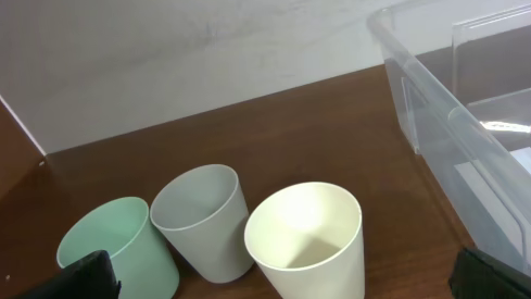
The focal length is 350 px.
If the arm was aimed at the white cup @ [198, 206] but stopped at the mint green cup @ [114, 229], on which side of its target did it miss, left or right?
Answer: left
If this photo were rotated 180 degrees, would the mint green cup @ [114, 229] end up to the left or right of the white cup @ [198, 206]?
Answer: right
